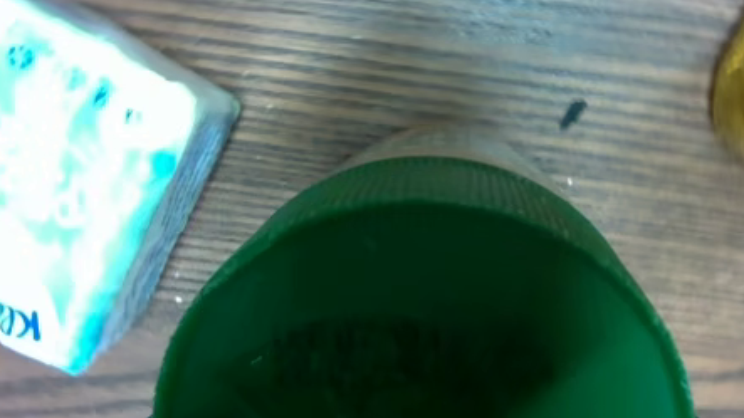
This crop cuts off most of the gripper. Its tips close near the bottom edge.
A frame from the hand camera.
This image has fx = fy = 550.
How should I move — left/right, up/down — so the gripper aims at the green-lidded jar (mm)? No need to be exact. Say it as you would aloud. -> one millimetre left and twenty-nine millimetres up
